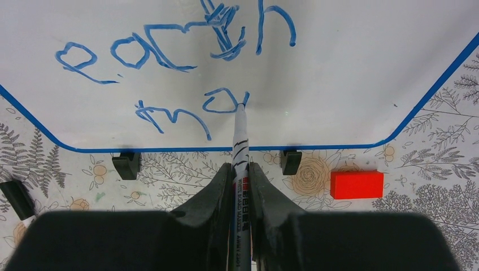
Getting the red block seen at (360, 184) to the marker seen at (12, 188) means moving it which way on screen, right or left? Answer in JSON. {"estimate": "left"}
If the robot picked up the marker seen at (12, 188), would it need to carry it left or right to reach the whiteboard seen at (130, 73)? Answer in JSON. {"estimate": "right"}
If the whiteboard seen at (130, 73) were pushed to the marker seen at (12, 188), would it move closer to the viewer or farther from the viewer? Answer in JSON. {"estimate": "farther"}
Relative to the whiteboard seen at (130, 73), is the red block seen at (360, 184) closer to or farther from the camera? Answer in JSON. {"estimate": "farther"}
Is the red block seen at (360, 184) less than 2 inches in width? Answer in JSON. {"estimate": true}
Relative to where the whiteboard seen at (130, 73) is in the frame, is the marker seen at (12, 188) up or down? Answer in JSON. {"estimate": "down"}
